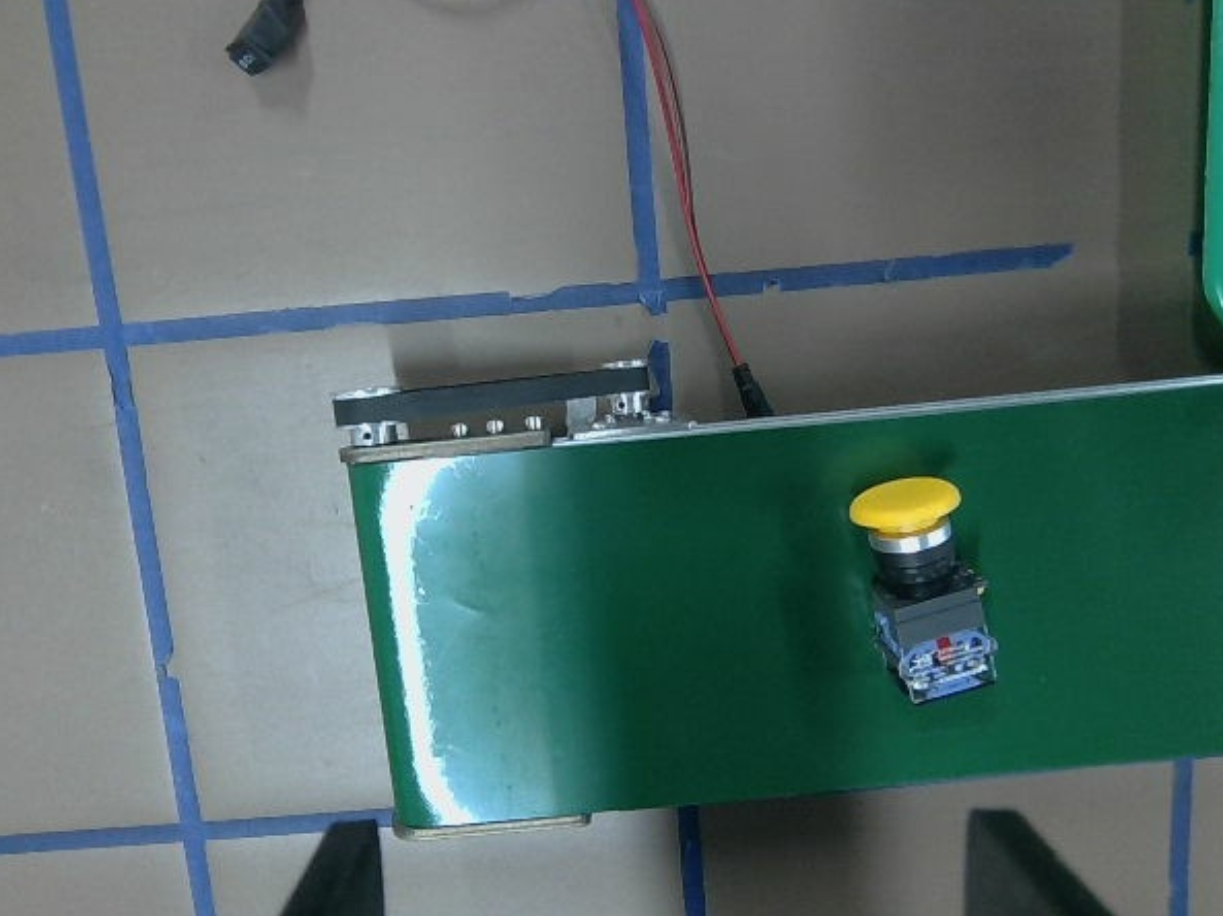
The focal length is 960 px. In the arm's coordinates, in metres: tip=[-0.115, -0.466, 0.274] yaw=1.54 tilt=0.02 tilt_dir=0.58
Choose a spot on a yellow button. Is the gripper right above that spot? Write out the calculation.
Yellow button: pixel (900, 508)
Where the gripper would land: (620, 571)
Gap right in the image ~ 0.100 m
Gap up in the image ~ 0.025 m
Image right, in the arm's axes = (cos(yaw), sin(yaw)) = (cos(1.54), sin(1.54)) = (0.031, 1.000)
Image up, in the arm's axes = (-sin(yaw), cos(yaw)) = (-1.000, 0.031)
Move = gap right * image right + gap up * image up = 0.100 * (0.031, 1.000) + 0.025 * (-1.000, 0.031) = (-0.022, 0.101) m
Goal = tip + move = (-0.115, -0.466) + (-0.022, 0.101) = (-0.137, -0.365) m
Distance to move = sqrt((-0.022)**2 + 0.101**2) = 0.103 m
Lined up (within 0.02 m)? 0.103 >= 0.02, so no
